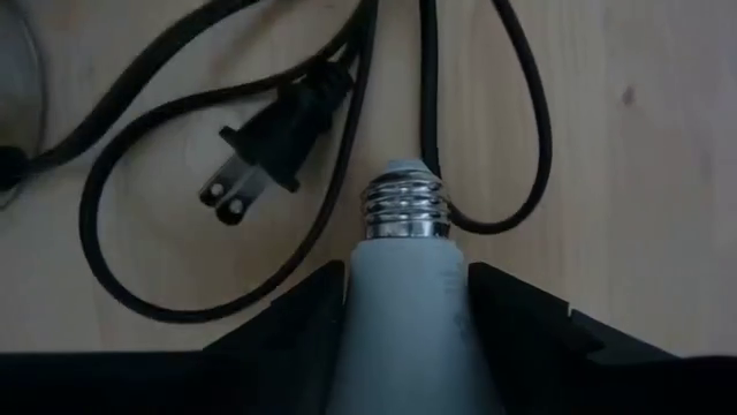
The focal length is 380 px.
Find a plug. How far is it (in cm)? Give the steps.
Location: (272, 143)
Endpoints: (200, 198), (339, 107)
Apparent size = sqrt((339 - 200)**2 + (198 - 107)**2) = 166 px
True size ~ 5.2 cm
Distance = focal length * true size / apparent size = 380 * 5.2 / 166 = 11.9 cm
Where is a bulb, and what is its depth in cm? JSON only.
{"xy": [410, 370], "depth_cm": 8.3}
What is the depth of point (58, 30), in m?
0.109
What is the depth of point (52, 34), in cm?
10.9
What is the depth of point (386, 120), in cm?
12.5
